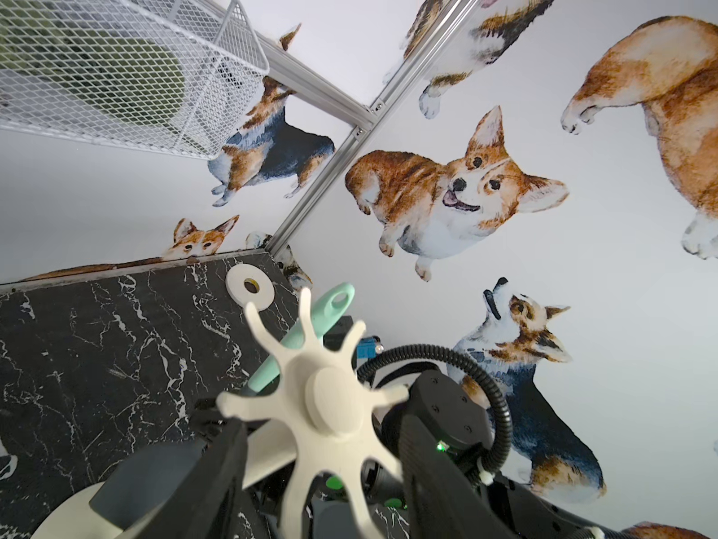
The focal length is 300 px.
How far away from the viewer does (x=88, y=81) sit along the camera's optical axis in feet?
0.662

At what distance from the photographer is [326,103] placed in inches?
20.24

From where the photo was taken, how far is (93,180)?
35.1 centimetres

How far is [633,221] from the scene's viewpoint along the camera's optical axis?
538 millimetres

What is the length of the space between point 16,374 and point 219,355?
263 millimetres

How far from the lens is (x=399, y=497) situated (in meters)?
0.243

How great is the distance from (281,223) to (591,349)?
0.705 m

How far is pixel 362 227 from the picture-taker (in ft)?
2.444

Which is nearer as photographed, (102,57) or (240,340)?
(102,57)

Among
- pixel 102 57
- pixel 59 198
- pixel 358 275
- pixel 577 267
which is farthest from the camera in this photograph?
pixel 358 275

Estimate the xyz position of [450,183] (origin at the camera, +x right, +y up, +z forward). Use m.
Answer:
(0.186, 0.168, 0.650)

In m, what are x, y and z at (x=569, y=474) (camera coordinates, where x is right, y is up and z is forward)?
(0.390, -0.359, 0.622)

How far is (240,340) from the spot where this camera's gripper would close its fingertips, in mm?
543

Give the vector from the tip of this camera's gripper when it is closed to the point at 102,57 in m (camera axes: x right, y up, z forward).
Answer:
(-0.180, 0.196, 0.104)

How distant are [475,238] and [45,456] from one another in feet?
2.376

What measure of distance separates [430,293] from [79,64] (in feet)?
2.118

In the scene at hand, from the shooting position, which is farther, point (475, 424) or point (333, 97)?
point (333, 97)

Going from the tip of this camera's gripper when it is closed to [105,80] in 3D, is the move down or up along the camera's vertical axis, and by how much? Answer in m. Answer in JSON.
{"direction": "up", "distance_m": 0.186}

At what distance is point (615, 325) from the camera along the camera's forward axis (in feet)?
1.845

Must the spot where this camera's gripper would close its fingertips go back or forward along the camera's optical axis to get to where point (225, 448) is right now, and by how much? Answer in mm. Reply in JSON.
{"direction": "back", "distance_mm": 21}

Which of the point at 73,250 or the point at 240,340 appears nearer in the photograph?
the point at 73,250

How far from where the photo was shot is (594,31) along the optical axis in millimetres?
525

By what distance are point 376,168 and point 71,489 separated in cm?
70.7

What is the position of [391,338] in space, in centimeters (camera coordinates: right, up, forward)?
(7.3, -15.6, 74.9)

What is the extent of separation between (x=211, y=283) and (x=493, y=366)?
1.998 feet

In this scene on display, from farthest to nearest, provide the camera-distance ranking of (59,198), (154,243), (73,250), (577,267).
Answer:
(577,267) > (154,243) > (73,250) > (59,198)

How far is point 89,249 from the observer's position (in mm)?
423
